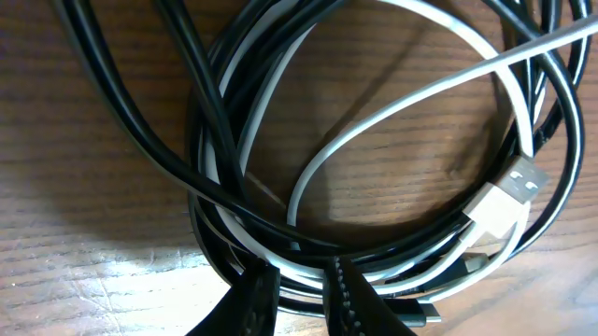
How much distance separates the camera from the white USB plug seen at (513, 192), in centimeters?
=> That's 9.8 cm.
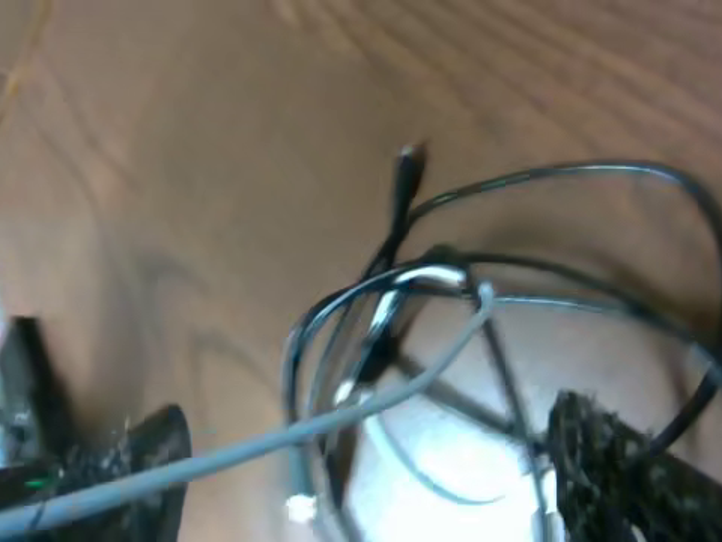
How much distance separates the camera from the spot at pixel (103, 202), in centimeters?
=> That's 45.7 cm.
